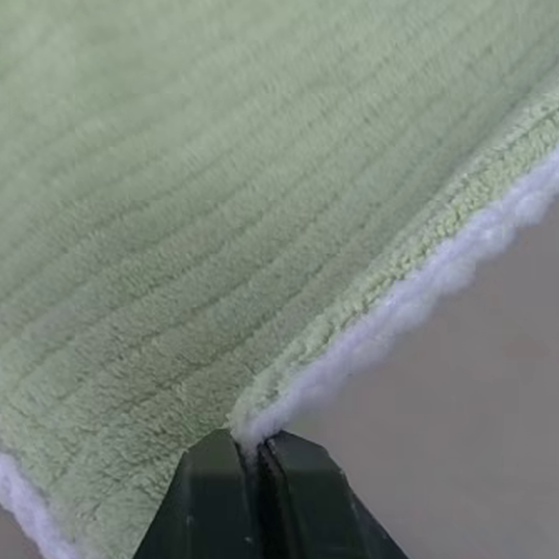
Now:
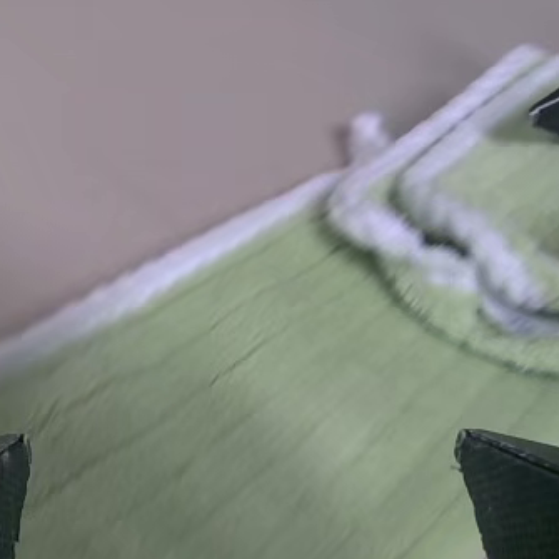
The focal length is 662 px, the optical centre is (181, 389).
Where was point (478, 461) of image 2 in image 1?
on the gripper
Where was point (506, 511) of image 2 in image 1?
on the gripper
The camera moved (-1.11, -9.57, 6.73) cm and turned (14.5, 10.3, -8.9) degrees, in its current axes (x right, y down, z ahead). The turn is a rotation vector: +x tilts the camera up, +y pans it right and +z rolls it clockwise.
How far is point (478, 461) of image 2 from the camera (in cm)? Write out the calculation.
In image 1: it moves with the camera, so can't triangulate
Depth ~ 9.8 cm
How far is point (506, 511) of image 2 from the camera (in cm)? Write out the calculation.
In image 1: it moves with the camera, so can't triangulate
Depth ~ 8.9 cm
